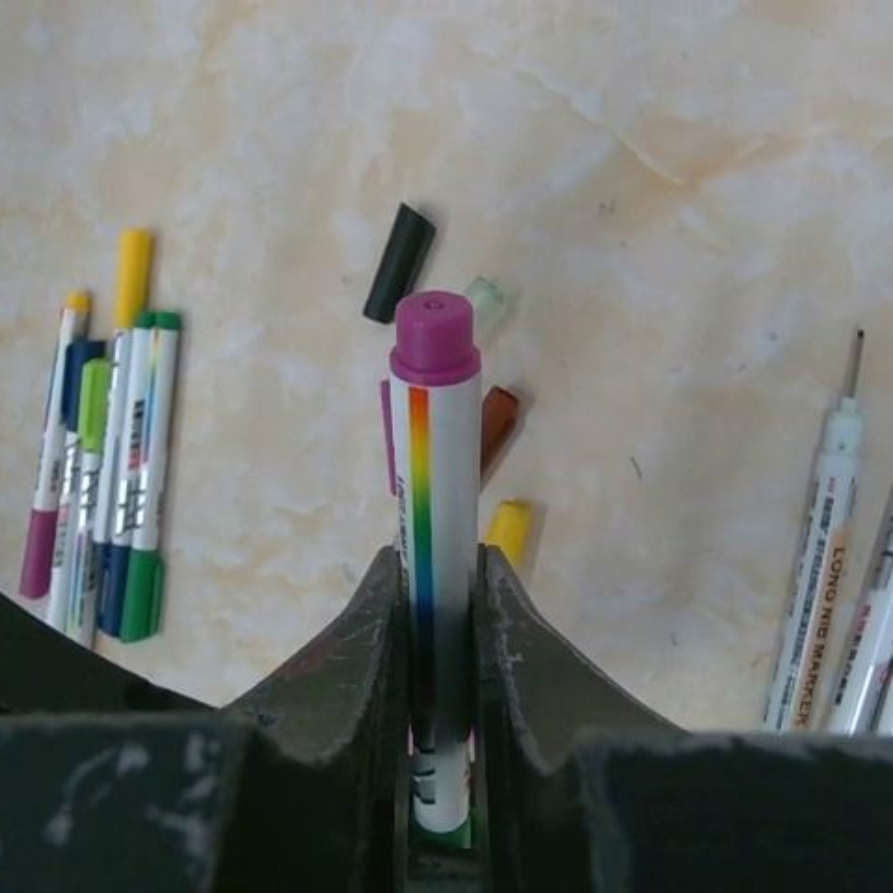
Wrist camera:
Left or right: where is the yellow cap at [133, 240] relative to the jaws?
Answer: That's left.
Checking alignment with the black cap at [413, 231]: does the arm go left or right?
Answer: The answer is left.
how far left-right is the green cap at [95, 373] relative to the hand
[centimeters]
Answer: About 15.6 centimeters to the left, I think.
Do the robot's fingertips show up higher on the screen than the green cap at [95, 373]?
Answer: No.
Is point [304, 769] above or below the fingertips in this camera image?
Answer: Point [304, 769] appears below the fingertips in the camera image.
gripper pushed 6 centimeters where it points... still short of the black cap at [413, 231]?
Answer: yes
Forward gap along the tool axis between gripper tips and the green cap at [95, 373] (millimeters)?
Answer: Close to 167 millimeters.
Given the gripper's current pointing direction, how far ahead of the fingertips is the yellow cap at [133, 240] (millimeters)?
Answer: Around 205 millimeters forward.
